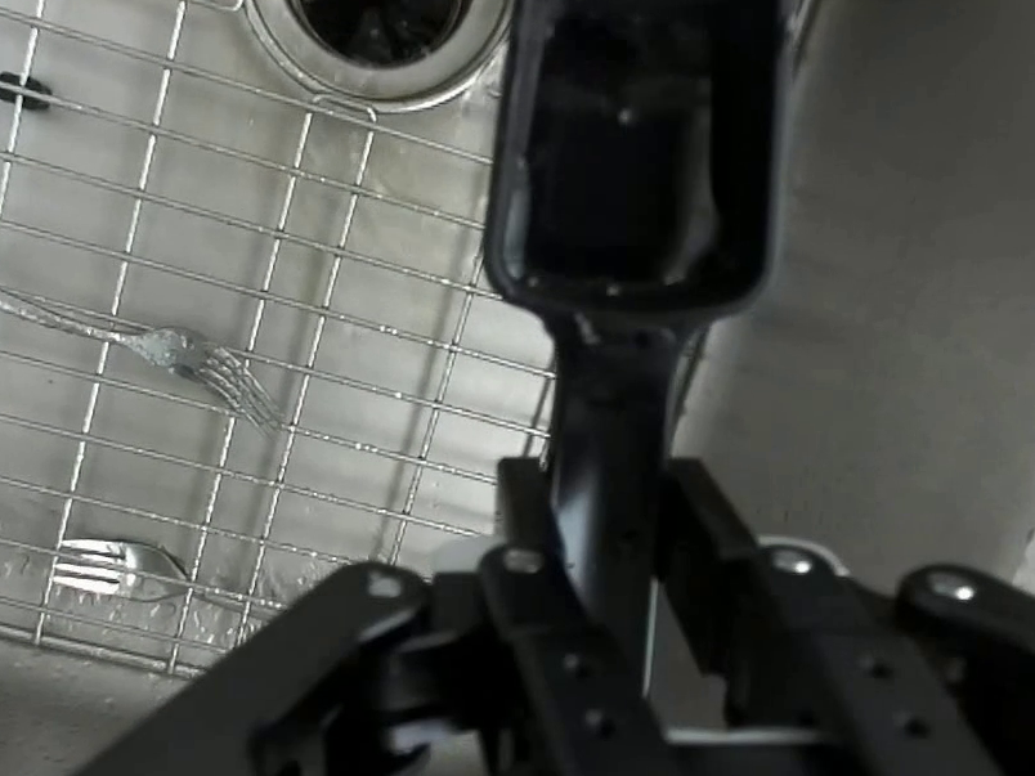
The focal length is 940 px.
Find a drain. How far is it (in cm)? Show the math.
Pixel: (377, 7)
Edge pixels: (295, 12), (464, 12)
Size in pixels = 464 − 295 = 169 px
Actual size ≈ 7.6 cm
Distance = focal length × actual size ÷ size in pixels = 940 × 7.6 ÷ 169 = 42.3 cm
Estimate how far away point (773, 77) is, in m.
0.151
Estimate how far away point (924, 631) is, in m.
0.117
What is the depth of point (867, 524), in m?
0.311
